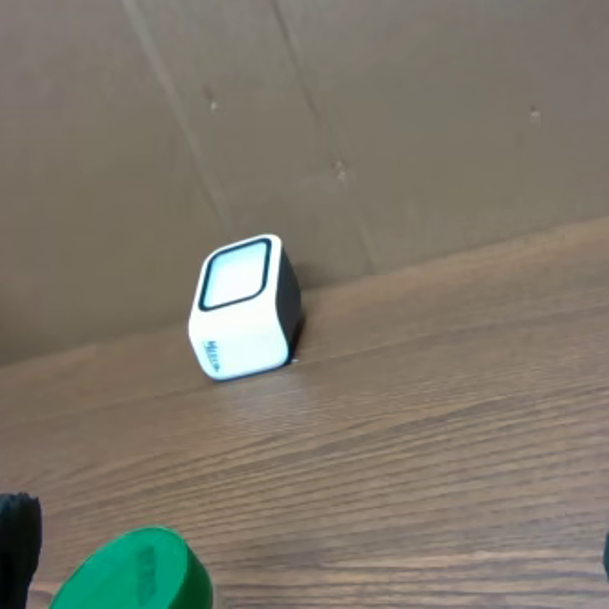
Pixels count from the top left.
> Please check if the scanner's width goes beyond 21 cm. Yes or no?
no
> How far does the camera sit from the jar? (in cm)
approximately 24.4 cm
